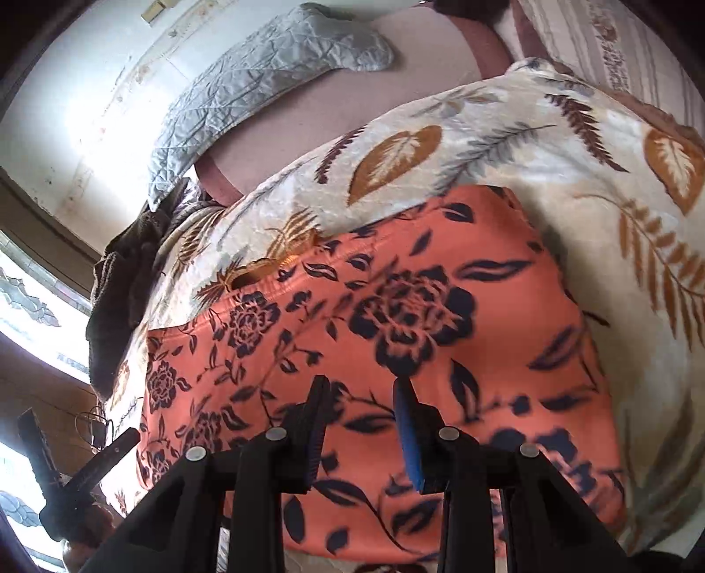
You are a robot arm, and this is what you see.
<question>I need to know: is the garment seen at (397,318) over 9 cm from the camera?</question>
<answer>yes</answer>
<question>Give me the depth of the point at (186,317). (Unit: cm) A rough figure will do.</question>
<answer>The camera is 40 cm from the point at (186,317).</answer>
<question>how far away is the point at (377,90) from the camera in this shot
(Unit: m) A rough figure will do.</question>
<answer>It's 0.40 m away.</answer>
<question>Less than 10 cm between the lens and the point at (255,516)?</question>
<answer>yes</answer>
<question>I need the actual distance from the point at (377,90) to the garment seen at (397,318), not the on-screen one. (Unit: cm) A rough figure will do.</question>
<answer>They're about 49 cm apart.</answer>
